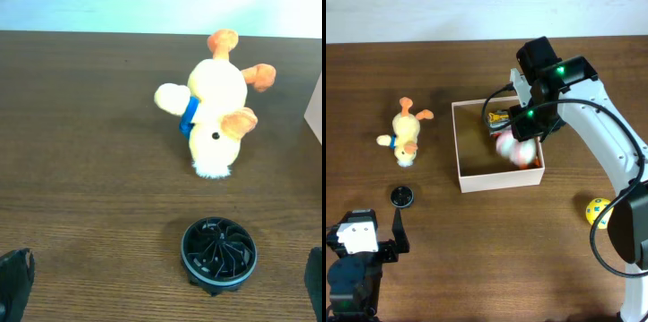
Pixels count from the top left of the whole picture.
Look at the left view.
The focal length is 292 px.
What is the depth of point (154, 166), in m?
0.289
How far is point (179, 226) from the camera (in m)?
0.238
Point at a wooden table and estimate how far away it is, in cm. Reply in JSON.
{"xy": [18, 153], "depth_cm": 30.0}
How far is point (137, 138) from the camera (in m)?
0.320
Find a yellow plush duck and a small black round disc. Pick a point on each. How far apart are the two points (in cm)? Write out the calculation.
Yellow plush duck: pixel (215, 106), depth ≈ 27.0 cm
Small black round disc: pixel (217, 255), depth ≈ 19.6 cm
Offset in the image plane ≈ 11.4 cm
Depth offset = 27.0 − 19.6 = 7.4 cm
Total distance = √(offset in the image plane² + depth offset²) = √(11.4² + 7.4²) = 13.6 cm
